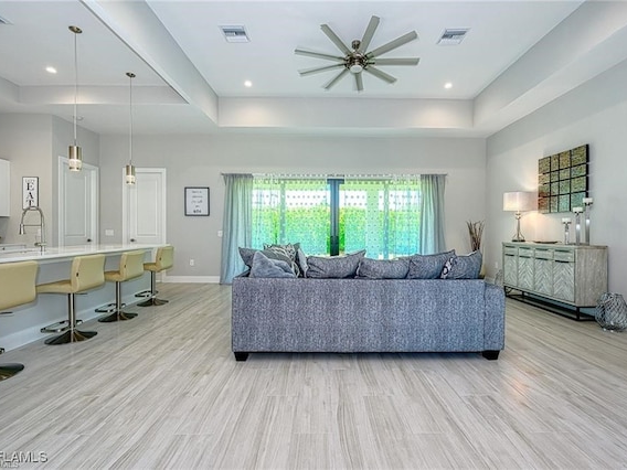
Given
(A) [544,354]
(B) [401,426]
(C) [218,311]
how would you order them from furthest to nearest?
(C) [218,311], (A) [544,354], (B) [401,426]

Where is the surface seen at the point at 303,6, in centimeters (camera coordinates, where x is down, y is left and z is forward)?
(-242, 11, 355)

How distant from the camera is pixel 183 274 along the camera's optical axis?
700 cm

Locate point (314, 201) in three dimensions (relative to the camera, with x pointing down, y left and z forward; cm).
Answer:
(-69, -2, 694)

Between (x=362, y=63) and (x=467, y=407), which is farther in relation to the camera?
(x=362, y=63)

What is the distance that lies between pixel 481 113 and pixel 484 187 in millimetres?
1722

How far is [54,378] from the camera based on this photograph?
8.45ft

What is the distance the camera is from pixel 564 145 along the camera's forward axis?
15.3 ft

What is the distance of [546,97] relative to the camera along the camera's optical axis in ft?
15.4

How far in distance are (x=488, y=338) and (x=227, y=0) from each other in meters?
4.13

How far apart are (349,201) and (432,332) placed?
4372mm

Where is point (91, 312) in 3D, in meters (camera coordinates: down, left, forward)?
(0.97, 2.76, 4.27)

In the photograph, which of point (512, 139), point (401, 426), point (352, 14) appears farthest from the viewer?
point (512, 139)

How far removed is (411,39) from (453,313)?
277 centimetres

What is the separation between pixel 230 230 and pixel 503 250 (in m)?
5.04

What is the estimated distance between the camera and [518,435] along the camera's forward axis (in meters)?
1.80

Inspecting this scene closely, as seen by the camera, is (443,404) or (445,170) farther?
(445,170)

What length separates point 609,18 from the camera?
10.3ft

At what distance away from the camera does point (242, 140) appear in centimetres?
689

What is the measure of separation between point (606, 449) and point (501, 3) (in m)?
3.94

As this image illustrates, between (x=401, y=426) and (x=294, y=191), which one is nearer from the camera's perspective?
(x=401, y=426)

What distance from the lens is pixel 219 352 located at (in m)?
3.10

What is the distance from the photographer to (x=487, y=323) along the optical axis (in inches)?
112
